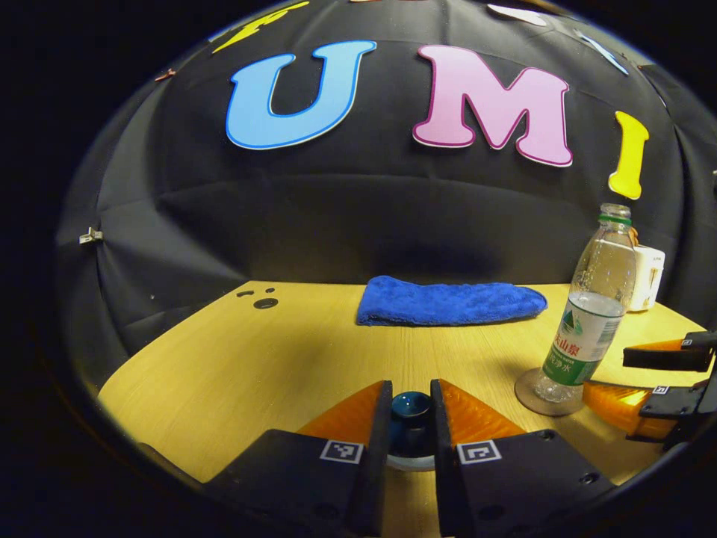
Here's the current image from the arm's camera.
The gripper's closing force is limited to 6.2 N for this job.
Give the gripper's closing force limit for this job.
6.2 N
how far away is the folded blue cloth at 450,300 from the camera in this shot
Give it in inches. Round it.
17
At what distance from the camera does the bottle at 592,314 appear? Give it in inches. Round it.
5
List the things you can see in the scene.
I can see a wooden table, a blue cloth, a clear bottle with a green and white label, a white object behind the bottle, a small dark teal round item between the gripper fingers, and colourful letters on a black backdrop.
please estimate depth for the wooden table at 242,359
Give it in inches. Round it.
12
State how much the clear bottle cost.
I can't tell the bottle's price from the photo.
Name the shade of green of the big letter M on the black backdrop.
The letter M is pink, not green.
